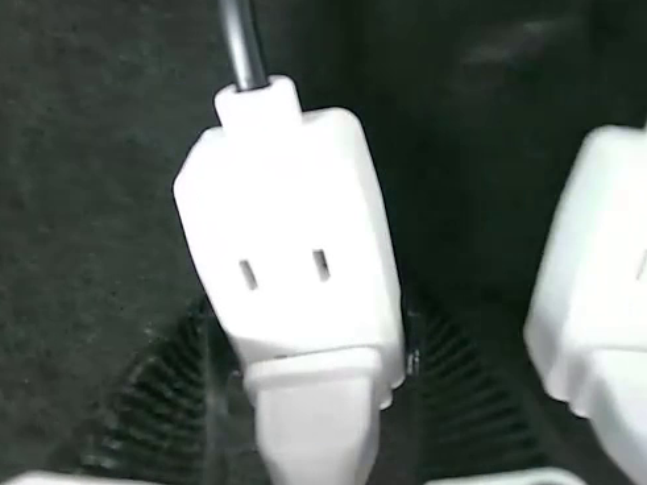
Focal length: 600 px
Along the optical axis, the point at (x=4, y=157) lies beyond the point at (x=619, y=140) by 2 cm.
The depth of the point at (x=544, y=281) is 11 cm.
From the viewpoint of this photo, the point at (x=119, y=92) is 11 cm away.
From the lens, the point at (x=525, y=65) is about 11 cm away.
